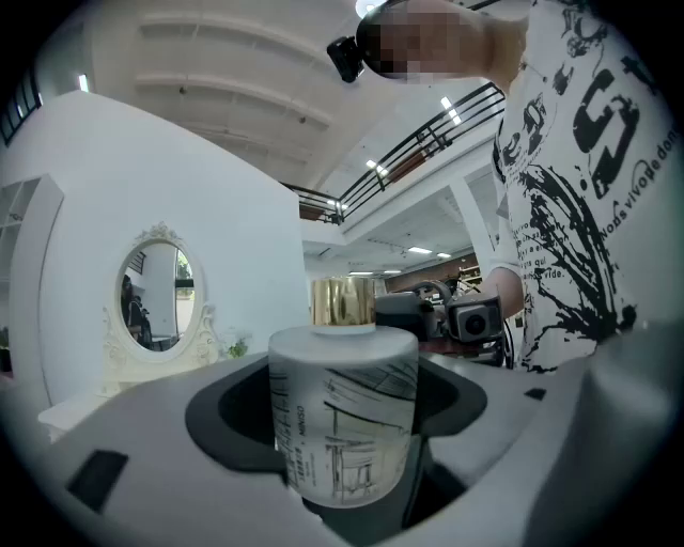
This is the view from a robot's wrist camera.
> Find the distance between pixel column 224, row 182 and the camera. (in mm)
In camera coordinates, pixel column 224, row 182 has a depth of 976 mm.
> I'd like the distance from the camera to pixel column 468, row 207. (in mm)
Pixel column 468, row 207 sits 1969 mm from the camera.
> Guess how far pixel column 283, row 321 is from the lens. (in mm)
Relative to the camera, pixel column 283, row 321 sits at a depth of 973 mm.
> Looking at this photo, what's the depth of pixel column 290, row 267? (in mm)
The distance from the camera to pixel column 290, row 267 is 1150 mm.
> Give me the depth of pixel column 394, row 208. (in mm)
From the viewpoint of this photo, pixel column 394, row 208 is 2988 mm away.
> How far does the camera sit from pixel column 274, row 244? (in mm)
The estimated depth of pixel column 274, row 244 from the camera is 1121 mm.
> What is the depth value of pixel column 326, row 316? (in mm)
Pixel column 326, row 316 is at a depth of 87 mm.
